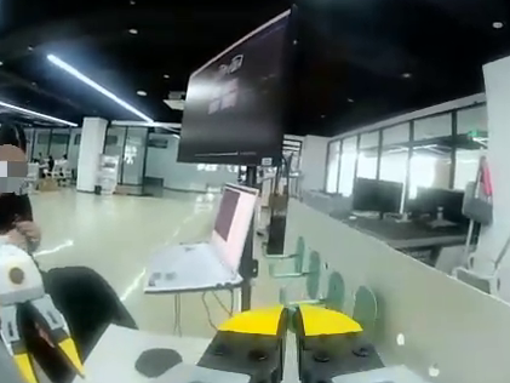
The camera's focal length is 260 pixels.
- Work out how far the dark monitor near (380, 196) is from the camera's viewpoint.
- It's about 2.71 m away.
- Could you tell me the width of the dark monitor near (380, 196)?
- I'd say 0.33 m.
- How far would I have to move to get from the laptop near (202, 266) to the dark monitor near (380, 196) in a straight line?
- ~2.39 m
